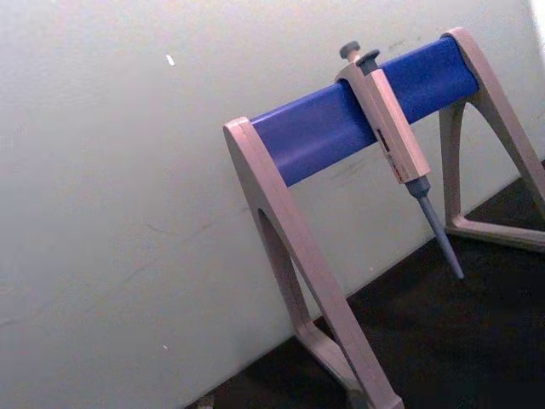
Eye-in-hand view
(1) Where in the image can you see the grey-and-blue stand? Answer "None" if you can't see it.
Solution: (319, 128)
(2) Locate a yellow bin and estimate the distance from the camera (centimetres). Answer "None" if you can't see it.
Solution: None
